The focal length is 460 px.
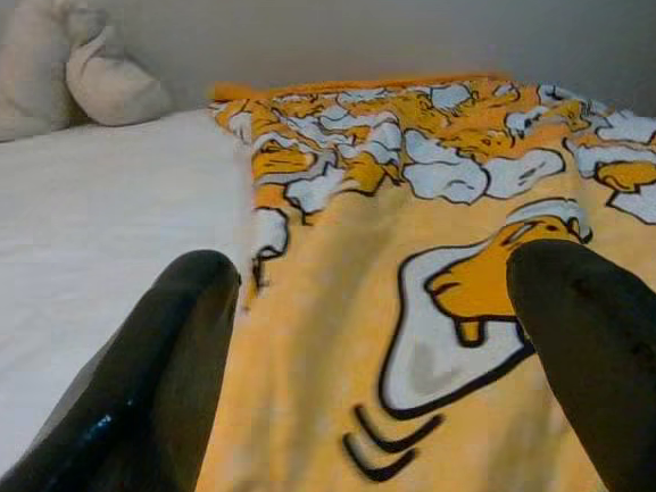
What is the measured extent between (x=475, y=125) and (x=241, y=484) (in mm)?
712

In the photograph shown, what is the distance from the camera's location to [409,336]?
0.255 m

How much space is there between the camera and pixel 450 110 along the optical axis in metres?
0.860

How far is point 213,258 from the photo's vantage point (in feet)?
0.320

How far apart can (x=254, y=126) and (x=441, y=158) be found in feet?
1.014

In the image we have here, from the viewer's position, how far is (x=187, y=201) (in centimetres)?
59.9

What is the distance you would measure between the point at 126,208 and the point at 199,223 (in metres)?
0.131

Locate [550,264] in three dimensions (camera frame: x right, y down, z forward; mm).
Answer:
(43, 4, 88)

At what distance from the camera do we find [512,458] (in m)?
0.196

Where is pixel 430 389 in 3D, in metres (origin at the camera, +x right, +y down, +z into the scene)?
(0.049, 0.069, 0.220)

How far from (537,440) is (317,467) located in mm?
100

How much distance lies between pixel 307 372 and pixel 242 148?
2.096 feet

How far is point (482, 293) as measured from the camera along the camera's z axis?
11.38 inches

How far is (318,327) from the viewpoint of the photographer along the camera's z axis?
0.853ft

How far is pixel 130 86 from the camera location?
1073 mm

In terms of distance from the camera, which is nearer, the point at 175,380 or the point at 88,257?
the point at 175,380

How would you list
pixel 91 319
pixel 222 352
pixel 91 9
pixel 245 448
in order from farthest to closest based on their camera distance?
pixel 91 9 → pixel 91 319 → pixel 245 448 → pixel 222 352

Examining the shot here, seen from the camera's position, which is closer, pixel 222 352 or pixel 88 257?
pixel 222 352

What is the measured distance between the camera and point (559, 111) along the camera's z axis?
28.35 inches

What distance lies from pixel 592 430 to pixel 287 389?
0.160m

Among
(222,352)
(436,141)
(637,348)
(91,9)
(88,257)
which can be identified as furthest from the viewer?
(91,9)

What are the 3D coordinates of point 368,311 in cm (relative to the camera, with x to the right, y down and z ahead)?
(2.4, 4.0, 27.8)

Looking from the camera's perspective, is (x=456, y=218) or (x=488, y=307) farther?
(x=456, y=218)
